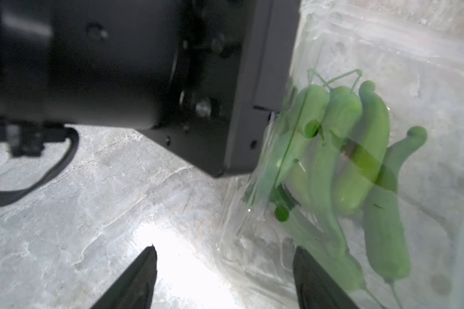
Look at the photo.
**Question:** Determine whether the container at (x=447, y=84) is within 10 centimeters of the end-effector fingertips.
**Answer:** No

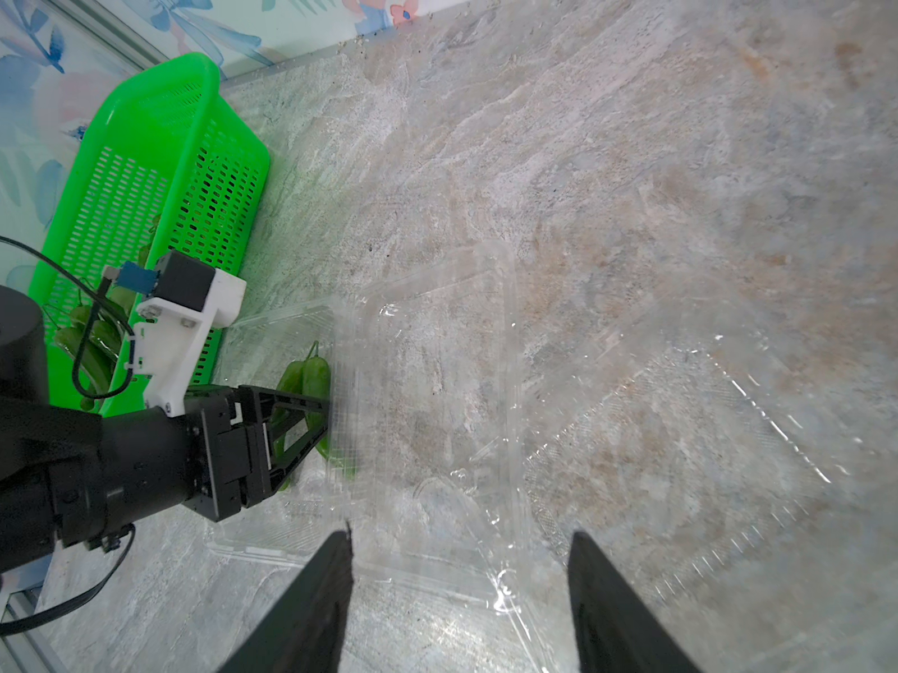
**Question:** Determine whether the green basket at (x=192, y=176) is within 80 centimeters of the end-effector fingertips.
**Answer:** Yes

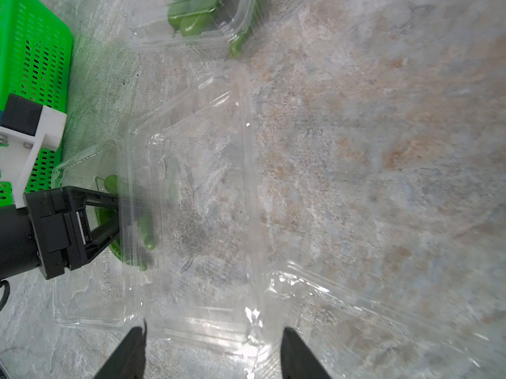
**Question:** Determine whether the bright green perforated basket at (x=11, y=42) is within 92 centimeters of the end-effector fingertips.
**Answer:** Yes

